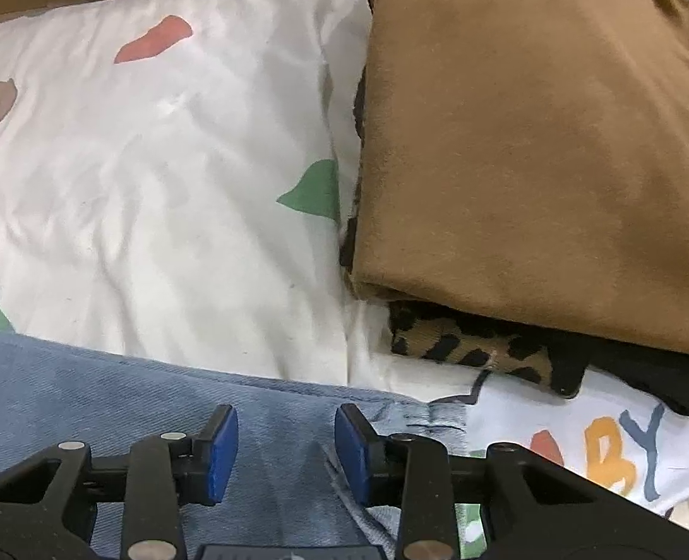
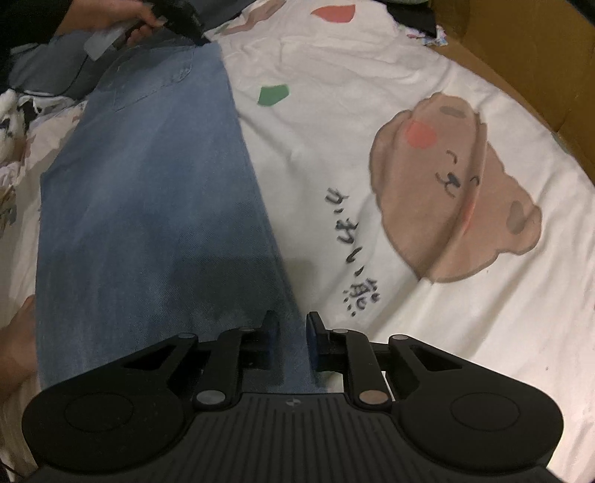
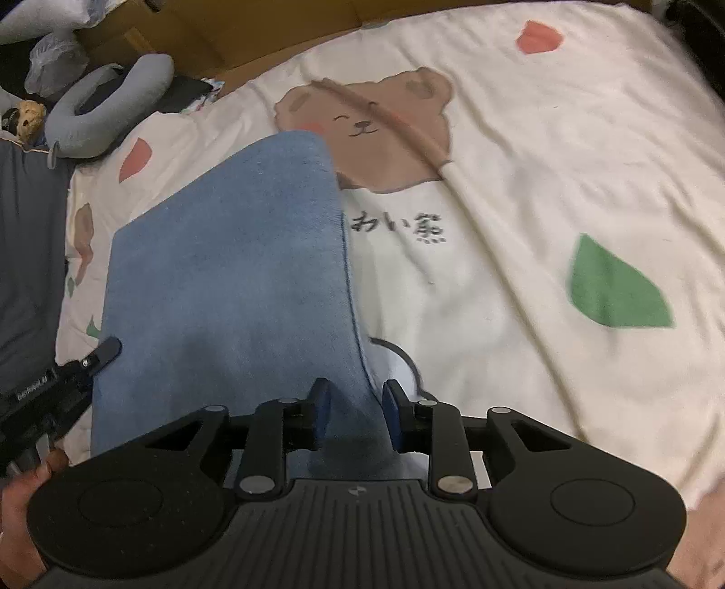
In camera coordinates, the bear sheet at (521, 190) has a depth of 22 centimeters.
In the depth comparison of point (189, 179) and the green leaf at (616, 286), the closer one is the green leaf at (616, 286).
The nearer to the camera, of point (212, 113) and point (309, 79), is point (309, 79).
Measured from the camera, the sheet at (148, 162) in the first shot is 26 centimeters away.
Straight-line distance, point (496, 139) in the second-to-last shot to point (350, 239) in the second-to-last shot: 20 centimeters.
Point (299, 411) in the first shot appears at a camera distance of 17 centimeters.
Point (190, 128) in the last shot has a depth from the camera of 42 centimeters.
